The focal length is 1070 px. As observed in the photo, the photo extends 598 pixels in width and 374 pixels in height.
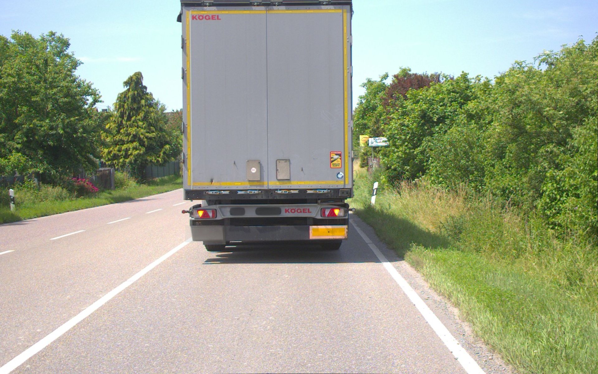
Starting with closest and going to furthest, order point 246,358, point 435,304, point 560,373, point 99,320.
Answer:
point 560,373
point 246,358
point 99,320
point 435,304

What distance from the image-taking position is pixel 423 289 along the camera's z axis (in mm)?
12830

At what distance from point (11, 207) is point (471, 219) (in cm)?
1703

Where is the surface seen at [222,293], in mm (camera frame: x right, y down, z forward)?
(-872, 1287, 12537)

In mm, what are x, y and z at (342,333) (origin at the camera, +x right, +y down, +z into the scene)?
(407, 1341, 9572)

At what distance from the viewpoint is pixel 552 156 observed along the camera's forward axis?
24296 millimetres

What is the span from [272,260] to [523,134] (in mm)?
7439

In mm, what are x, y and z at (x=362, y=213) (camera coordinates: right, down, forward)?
(1977, 916, 32162)

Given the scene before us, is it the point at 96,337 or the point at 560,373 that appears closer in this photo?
the point at 560,373

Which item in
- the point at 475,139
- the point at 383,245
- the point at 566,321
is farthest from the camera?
the point at 475,139

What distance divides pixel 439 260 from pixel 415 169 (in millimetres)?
24526

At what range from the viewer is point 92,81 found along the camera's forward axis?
48652mm

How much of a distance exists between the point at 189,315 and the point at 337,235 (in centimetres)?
521

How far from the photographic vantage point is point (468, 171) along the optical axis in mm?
27892

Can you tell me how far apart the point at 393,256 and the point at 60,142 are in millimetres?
32089

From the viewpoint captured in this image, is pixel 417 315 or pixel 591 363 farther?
pixel 417 315

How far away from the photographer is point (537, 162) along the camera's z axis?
22.2 metres

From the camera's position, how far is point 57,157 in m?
47.4

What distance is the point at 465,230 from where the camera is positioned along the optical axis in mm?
23285

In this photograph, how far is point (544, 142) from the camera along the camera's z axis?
991 inches

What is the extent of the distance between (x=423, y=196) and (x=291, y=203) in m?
15.8

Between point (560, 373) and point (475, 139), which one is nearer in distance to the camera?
point (560, 373)

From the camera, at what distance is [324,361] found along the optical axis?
8280mm
